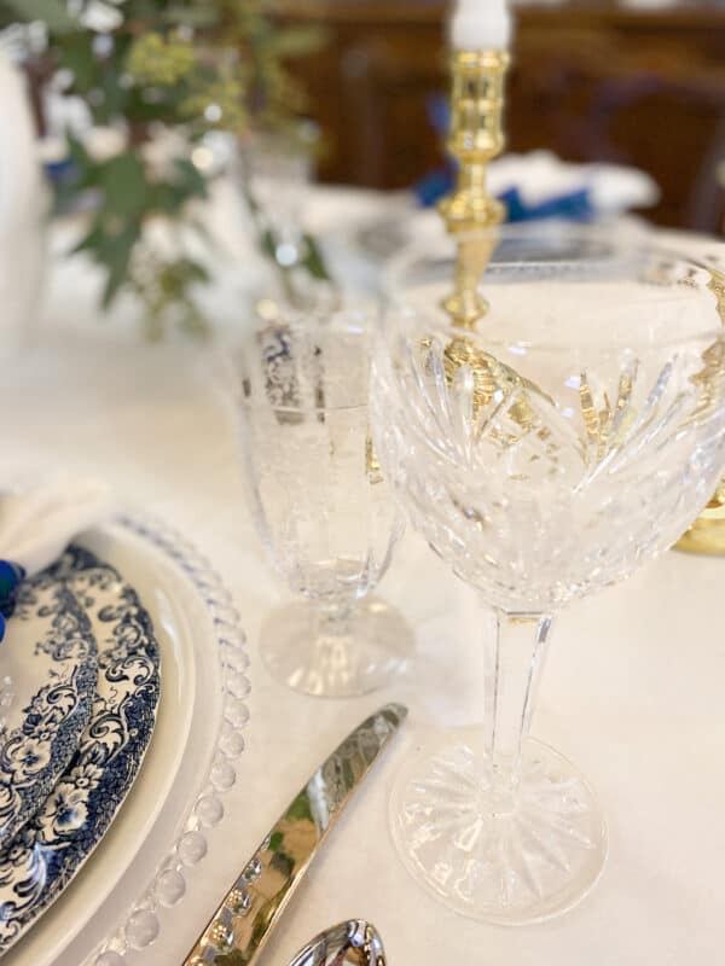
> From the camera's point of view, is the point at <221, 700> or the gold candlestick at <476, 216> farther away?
the gold candlestick at <476, 216>
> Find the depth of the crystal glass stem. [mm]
510mm
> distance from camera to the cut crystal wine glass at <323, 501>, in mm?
515mm
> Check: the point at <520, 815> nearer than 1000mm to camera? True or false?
true
